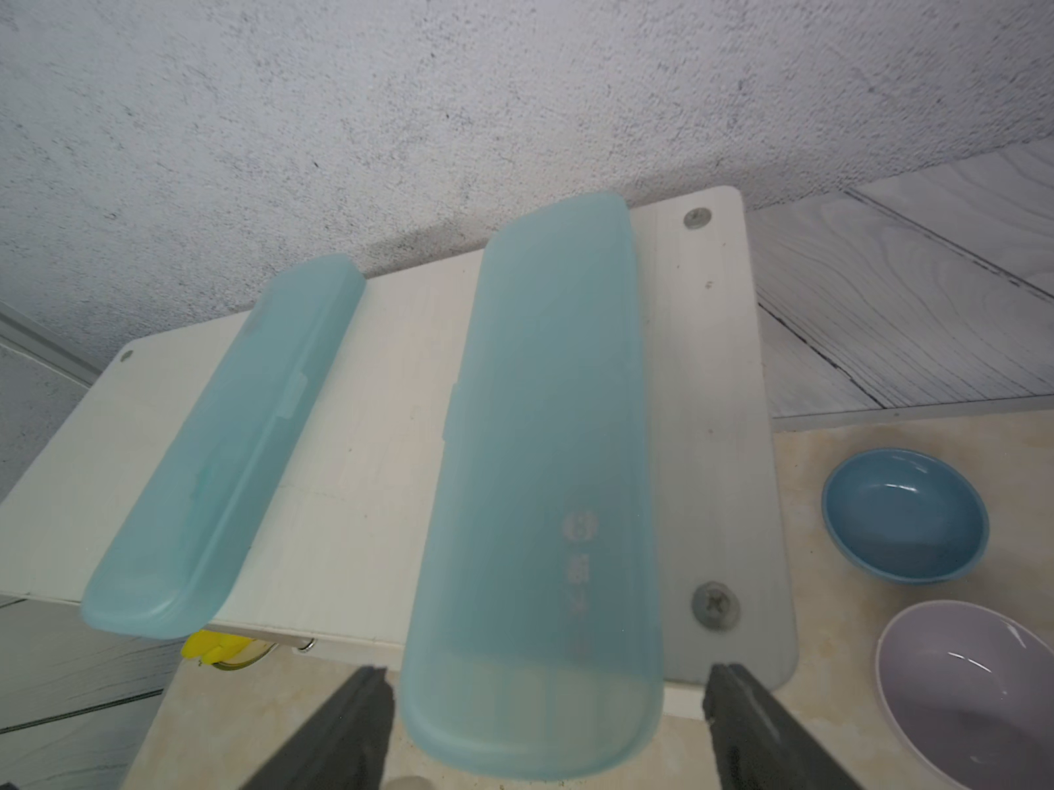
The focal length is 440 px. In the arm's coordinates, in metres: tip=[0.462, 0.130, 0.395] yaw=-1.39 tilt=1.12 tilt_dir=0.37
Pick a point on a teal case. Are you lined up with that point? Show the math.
Teal case: at (533, 651)
Going straight down, the gripper lands at: (578, 678)
Error right in the image: about -0.012 m
Error up in the image: about 0.006 m
Image right, in the arm's axes = (cos(yaw), sin(yaw)) = (cos(-1.39), sin(-1.39)) = (0.180, -0.984)
Image up, in the arm's axes = (-sin(yaw), cos(yaw)) = (0.984, 0.180)
Move = error right * image right + error up * image up = -0.012 * (0.180, -0.984) + 0.006 * (0.984, 0.180) = (0.004, 0.013) m
Target = tip + move = (0.462, 0.130) + (0.004, 0.013) = (0.466, 0.143) m
Length of the move = sqrt(0.004^2 + 0.013^2) = 0.014 m
Lined up (within 0.02 m)? 0.014 < 0.02, so yes
